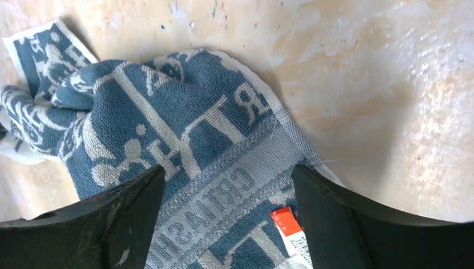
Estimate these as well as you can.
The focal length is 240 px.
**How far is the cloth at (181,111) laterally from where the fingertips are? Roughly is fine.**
3 centimetres to the left

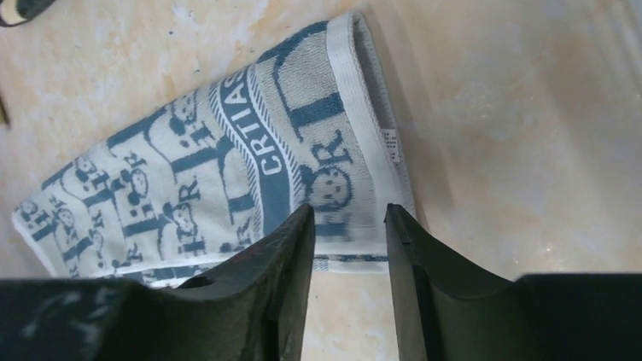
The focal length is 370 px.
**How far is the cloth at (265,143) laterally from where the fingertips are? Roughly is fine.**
5 centimetres to the left

